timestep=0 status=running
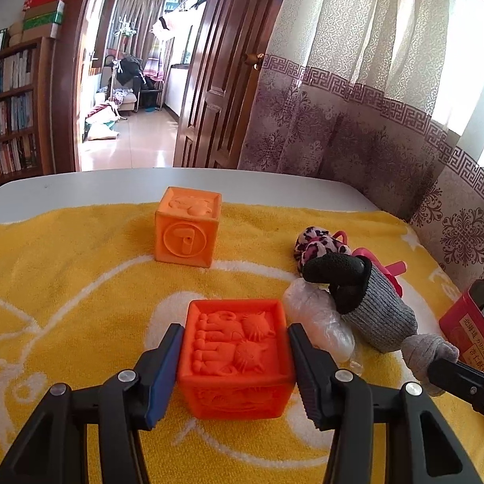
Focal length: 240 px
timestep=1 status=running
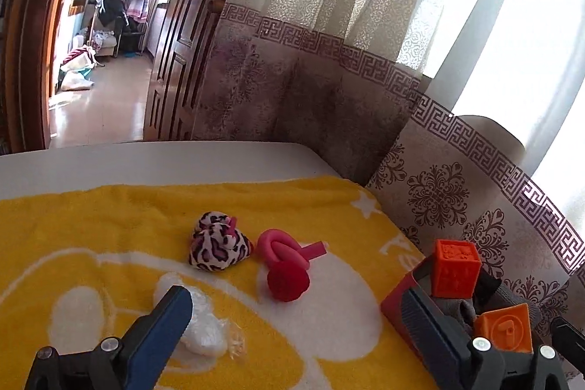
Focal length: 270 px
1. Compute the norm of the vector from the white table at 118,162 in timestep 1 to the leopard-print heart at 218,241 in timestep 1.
approximately 23.7cm
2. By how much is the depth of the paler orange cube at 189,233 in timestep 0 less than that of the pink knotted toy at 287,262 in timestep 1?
4.8cm
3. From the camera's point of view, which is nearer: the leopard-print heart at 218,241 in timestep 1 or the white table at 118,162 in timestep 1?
the leopard-print heart
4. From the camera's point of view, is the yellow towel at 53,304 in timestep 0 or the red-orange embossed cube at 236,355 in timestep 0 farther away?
the yellow towel
